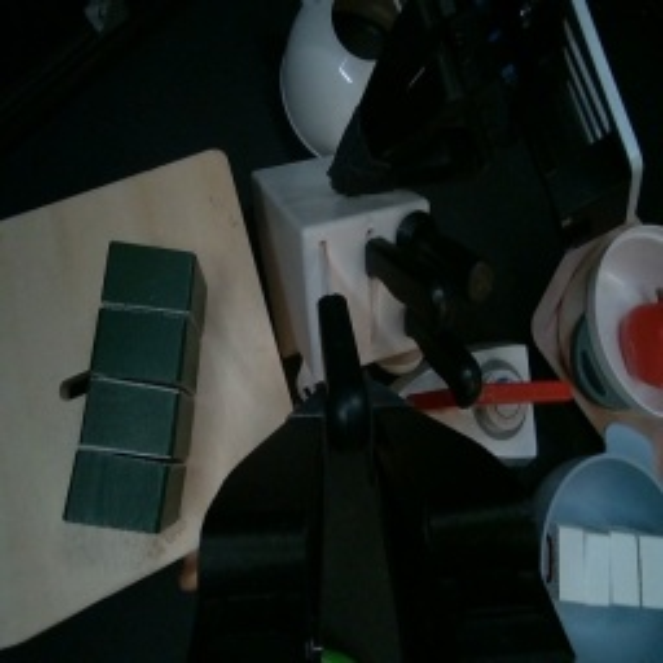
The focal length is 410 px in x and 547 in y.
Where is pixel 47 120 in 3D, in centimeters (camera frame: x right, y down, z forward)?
(-22.2, -12.6, 31.3)

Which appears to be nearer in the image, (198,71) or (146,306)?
(146,306)

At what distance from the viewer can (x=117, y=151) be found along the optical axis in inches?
12.48

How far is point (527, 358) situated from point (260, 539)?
298 mm

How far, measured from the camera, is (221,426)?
194 mm

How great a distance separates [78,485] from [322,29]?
25.9 centimetres

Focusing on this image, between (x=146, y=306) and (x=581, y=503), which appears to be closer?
(x=146, y=306)

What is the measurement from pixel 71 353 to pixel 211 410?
0.222ft

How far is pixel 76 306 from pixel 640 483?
1.217 feet

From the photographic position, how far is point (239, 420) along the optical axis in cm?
19.5

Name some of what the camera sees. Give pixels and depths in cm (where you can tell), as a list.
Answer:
- holder (350, 247)
- tan cutting board (234, 343): 20.0 cm
- cleaver (332, 350)

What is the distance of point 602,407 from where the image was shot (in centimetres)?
33.2

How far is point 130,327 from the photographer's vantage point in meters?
0.160

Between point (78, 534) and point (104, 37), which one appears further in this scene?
point (104, 37)

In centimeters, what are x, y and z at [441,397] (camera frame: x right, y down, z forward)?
(7.4, 3.2, 27.5)

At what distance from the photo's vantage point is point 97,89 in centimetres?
32.2

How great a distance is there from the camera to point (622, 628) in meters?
0.299

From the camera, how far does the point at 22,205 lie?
0.302 meters
